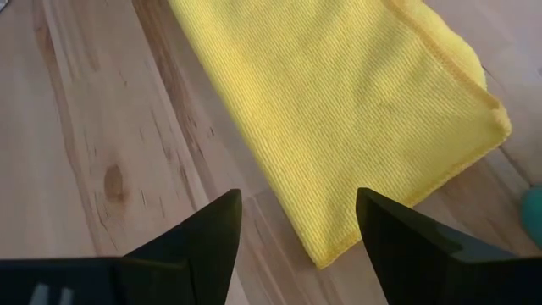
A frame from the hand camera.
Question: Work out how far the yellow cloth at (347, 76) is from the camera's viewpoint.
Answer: It's 0.184 m away.

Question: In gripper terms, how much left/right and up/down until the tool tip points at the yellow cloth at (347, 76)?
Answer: 0.038 m right and 0.040 m up should do it.

